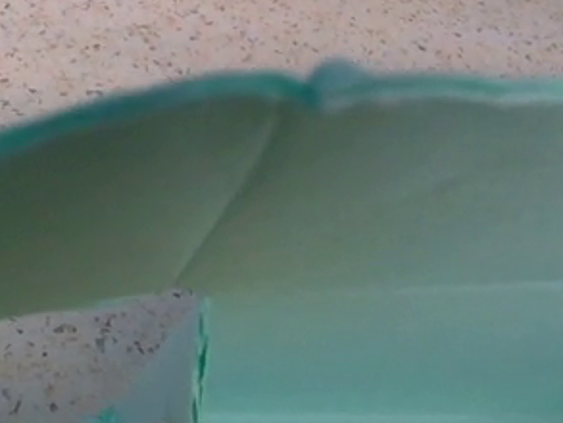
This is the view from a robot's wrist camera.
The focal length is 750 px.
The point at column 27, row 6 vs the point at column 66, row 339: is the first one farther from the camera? Yes
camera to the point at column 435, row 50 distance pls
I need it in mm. The point at column 435, row 50 sits 351 millimetres from the camera.
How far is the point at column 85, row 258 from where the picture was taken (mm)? The distance between the lens and the point at column 85, row 258 is 74 millimetres.
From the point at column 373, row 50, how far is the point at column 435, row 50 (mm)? From the point at column 373, row 50 to the point at column 435, row 50 it is 34 millimetres.
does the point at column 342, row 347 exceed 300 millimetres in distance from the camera No
